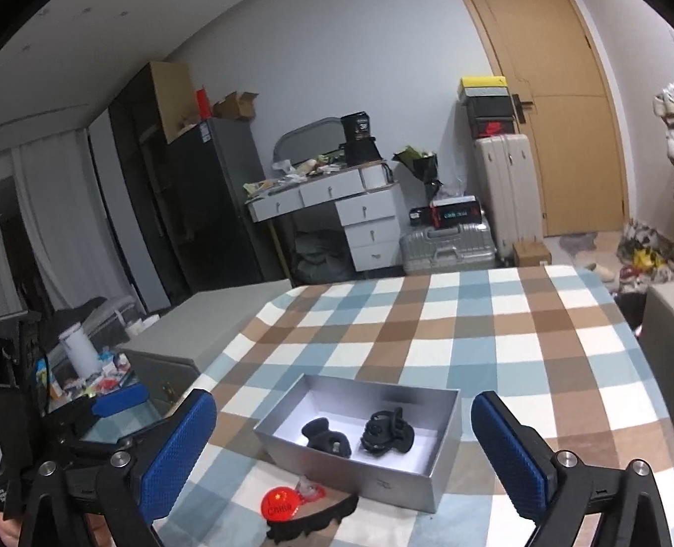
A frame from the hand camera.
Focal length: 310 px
| the spot at 184,191 z distance from camera | 2.12 meters |
| camera-to-spot at 337,483 distance | 0.23 meters |
| the spot at 396,259 vs the spot at 461,365 closest | the spot at 461,365 |
| dist the spot at 337,483 to the spot at 396,259 | 1.65 meters |
